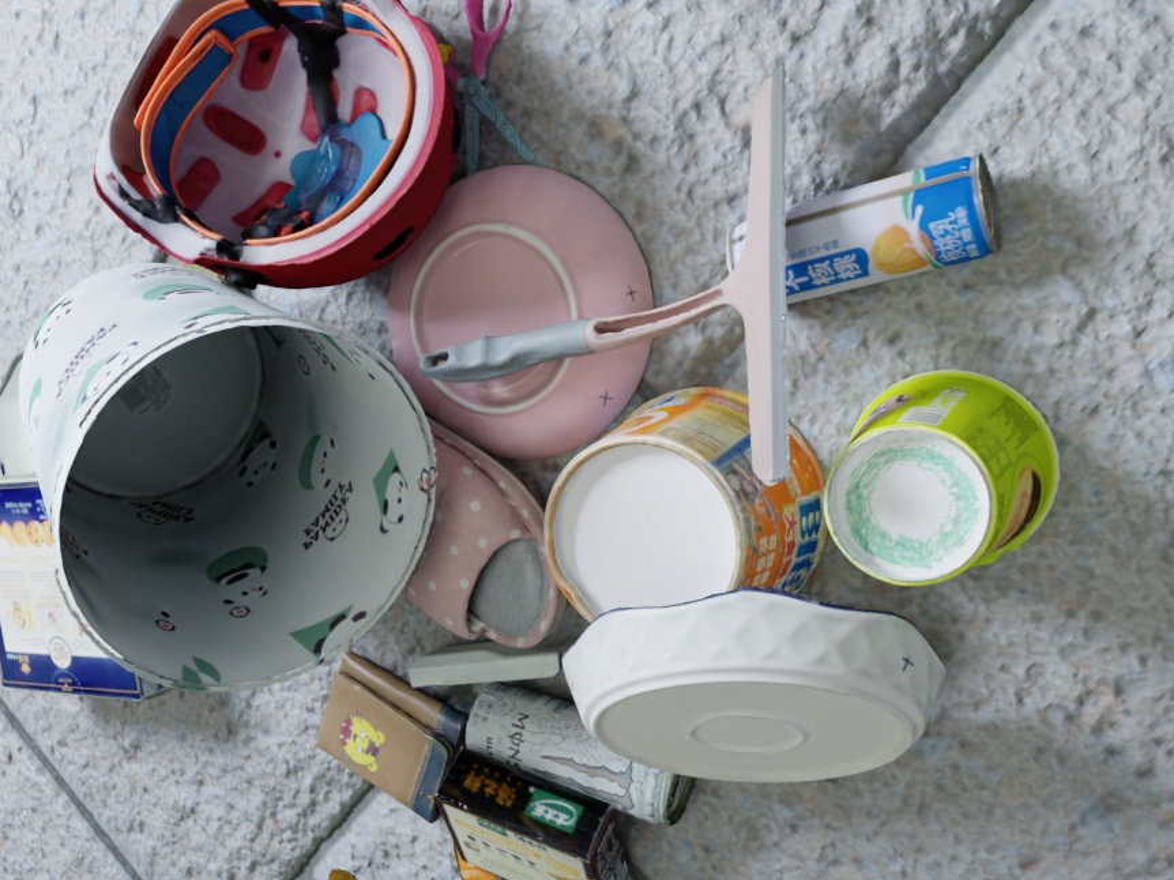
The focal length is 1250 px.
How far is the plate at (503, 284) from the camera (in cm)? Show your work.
Opposite edges: (521, 164), (521, 458)
Actual size ≈ 19.1 cm
Size in pixels = 458 - 164 = 294 px
Depth = focal length · actual size / size in pixels = 1250 · 19.1 / 294 = 81.2 cm
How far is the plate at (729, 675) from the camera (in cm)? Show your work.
Opposite edges: (563, 675), (944, 675)
Actual size ≈ 21.2 cm
Size in pixels = 944 - 563 = 381 px
Depth = focal length · actual size / size in pixels = 1250 · 21.2 / 381 = 69.6 cm
